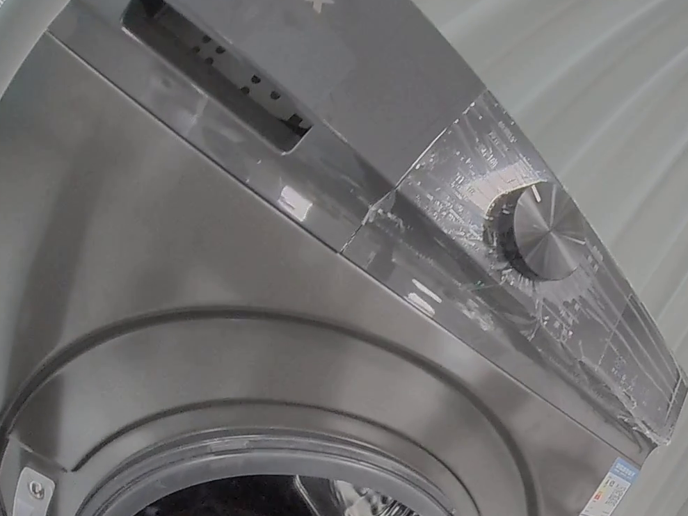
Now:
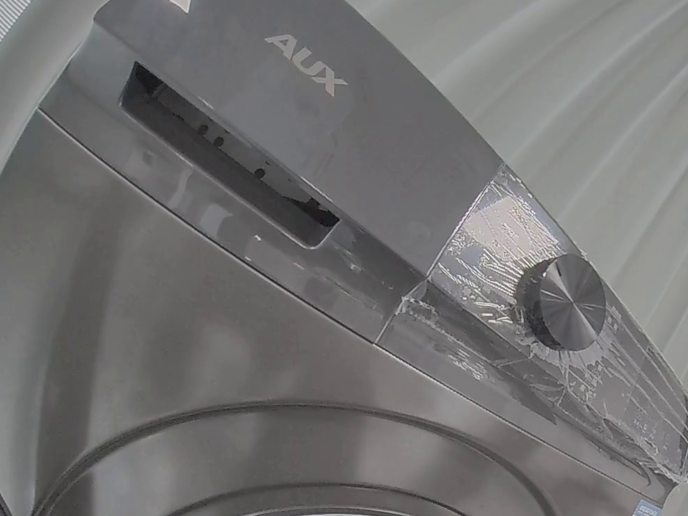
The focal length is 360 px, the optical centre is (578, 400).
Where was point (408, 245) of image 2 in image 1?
[379, 155]
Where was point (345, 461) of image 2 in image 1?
[307, 379]
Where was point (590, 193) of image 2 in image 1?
[589, 158]
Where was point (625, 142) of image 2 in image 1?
[628, 110]
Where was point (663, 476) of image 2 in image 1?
[641, 434]
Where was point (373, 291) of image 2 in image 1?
[342, 199]
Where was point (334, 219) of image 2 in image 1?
[308, 125]
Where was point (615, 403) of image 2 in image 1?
[592, 347]
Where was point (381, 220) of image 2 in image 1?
[356, 129]
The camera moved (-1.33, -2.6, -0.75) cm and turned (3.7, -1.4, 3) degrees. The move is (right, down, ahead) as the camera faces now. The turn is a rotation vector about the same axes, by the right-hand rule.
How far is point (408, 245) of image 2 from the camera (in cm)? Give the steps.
In image 1: (379, 155)
Lens distortion: too large to triangulate
Estimated depth ≈ 14.6 cm
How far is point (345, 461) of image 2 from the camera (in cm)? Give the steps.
In image 1: (307, 379)
Lens distortion: too large to triangulate
Estimated depth ≈ 17.2 cm
